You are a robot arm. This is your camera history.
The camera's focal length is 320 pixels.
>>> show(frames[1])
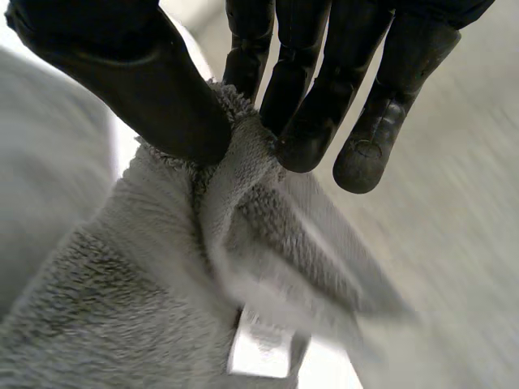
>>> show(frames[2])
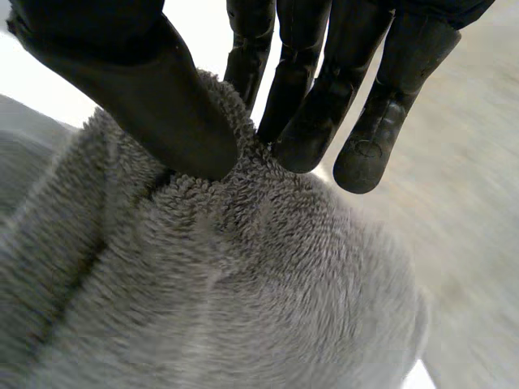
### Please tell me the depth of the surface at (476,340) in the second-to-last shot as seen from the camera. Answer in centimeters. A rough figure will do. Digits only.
50

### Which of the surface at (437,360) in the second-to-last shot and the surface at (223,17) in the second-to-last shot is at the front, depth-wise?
surface at (437,360) in the second-to-last shot

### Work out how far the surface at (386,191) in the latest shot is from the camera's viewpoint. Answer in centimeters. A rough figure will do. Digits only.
68

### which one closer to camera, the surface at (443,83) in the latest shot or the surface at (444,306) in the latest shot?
surface at (444,306) in the latest shot

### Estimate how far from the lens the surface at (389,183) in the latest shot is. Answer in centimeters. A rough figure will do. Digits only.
68

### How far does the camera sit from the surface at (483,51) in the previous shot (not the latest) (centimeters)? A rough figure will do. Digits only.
54

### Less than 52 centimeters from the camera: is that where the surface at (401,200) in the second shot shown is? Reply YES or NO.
NO

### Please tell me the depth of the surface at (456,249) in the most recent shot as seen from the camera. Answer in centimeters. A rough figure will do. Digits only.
57

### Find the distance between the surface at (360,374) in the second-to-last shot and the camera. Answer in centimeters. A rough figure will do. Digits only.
57

